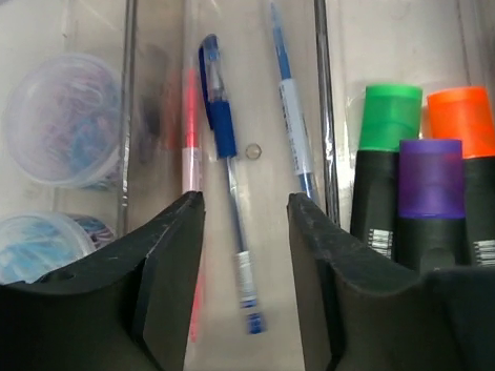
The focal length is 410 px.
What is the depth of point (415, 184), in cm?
16.5
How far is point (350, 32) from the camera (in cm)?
21.1
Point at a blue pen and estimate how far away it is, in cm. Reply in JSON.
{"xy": [218, 107], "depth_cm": 21.0}
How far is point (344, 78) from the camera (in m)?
0.21
